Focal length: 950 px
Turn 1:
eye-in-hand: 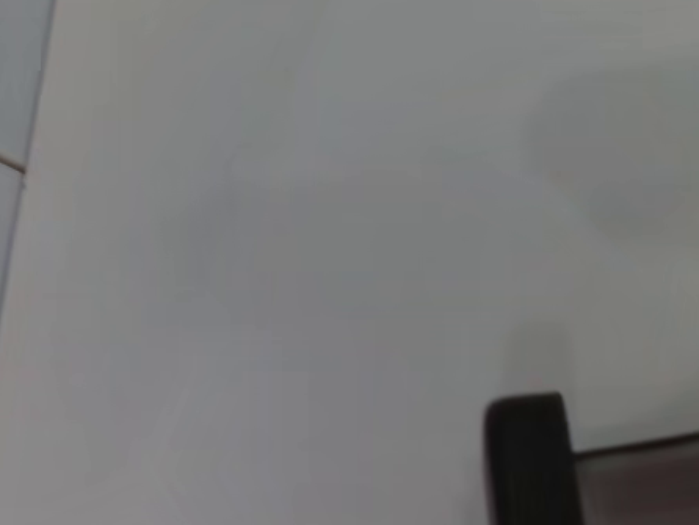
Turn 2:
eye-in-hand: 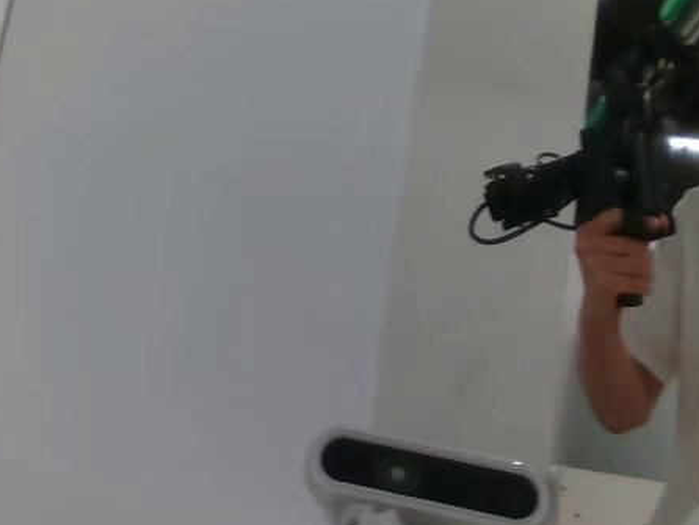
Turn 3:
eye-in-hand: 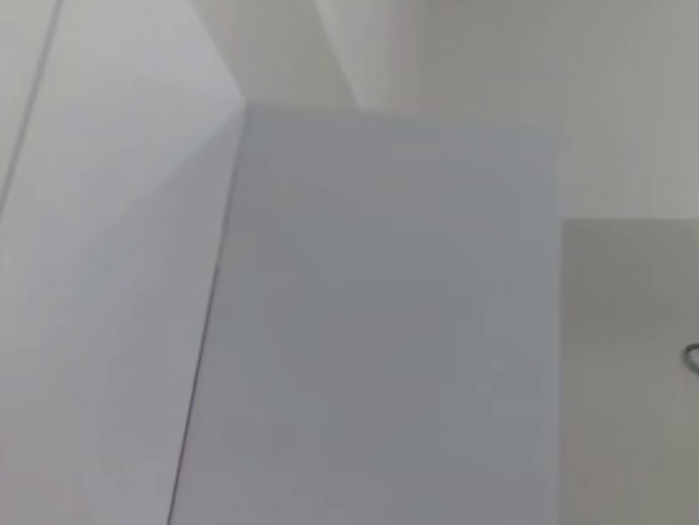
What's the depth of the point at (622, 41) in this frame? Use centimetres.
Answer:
231.5
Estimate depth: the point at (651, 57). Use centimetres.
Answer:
227.9
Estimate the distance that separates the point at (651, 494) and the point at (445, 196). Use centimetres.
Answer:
101.3
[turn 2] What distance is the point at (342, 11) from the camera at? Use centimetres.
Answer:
94.1
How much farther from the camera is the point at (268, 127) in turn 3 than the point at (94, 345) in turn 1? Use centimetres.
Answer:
80.7
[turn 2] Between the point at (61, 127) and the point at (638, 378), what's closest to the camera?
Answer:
point at (61, 127)
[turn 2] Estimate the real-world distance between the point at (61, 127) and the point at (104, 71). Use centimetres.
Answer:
6.7
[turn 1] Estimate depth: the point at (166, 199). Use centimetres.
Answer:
39.2
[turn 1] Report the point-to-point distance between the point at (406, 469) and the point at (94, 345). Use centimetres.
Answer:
15.0
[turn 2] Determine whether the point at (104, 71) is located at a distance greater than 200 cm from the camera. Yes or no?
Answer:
no
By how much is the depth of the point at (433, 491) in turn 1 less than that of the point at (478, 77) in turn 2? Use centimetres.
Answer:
164.6
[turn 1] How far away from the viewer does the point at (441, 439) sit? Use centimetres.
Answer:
30.0
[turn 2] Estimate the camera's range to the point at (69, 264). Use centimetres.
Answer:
84.6
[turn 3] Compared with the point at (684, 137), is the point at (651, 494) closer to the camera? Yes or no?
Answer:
yes
